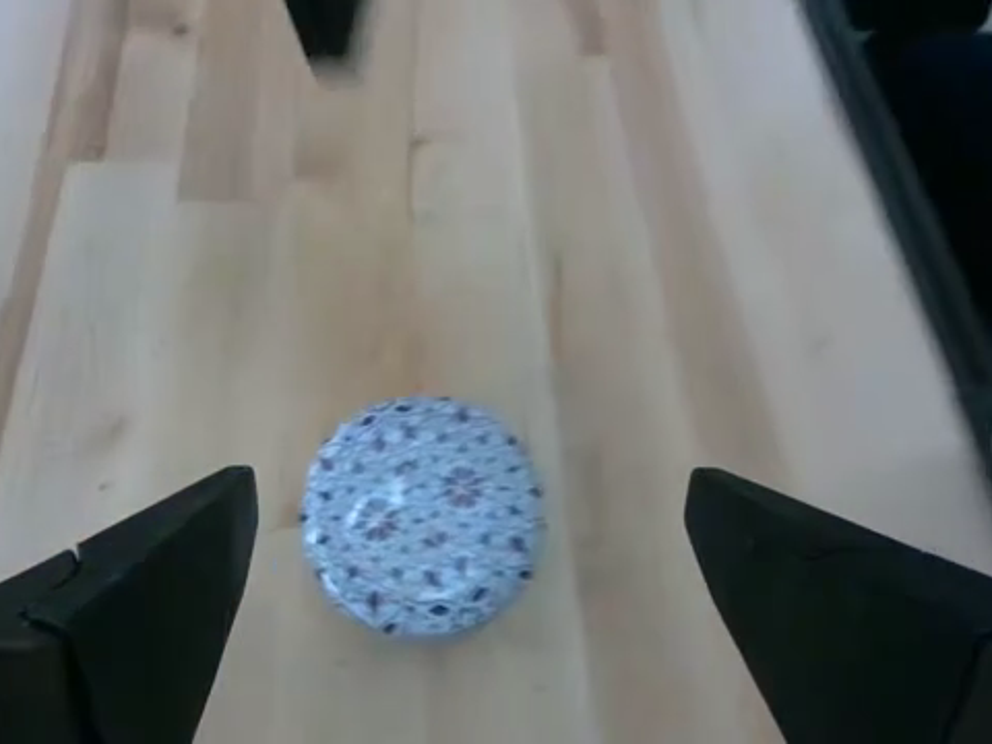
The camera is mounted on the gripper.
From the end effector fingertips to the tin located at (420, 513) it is 5.7cm.
